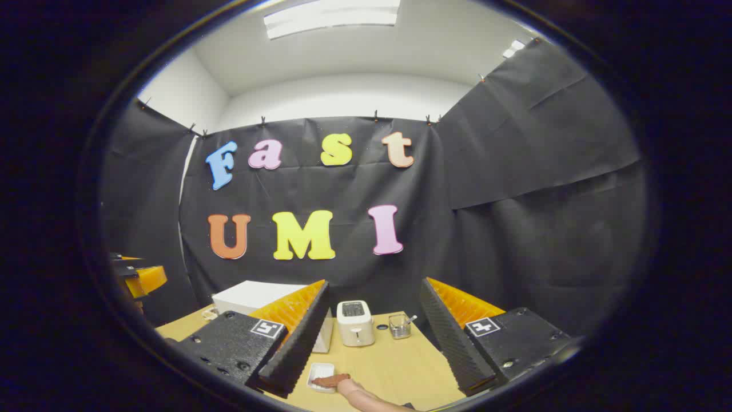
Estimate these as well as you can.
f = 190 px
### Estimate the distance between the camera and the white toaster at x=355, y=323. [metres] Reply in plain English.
Maybe 0.539 meters.

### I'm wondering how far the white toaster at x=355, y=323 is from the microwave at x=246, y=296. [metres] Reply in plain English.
Roughly 0.429 meters.

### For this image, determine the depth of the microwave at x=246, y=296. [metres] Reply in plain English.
About 0.513 meters from the camera.

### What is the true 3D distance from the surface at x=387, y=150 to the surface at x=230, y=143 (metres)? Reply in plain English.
The distance is about 1.135 meters.

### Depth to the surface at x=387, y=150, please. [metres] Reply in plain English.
It's 1.136 meters away.

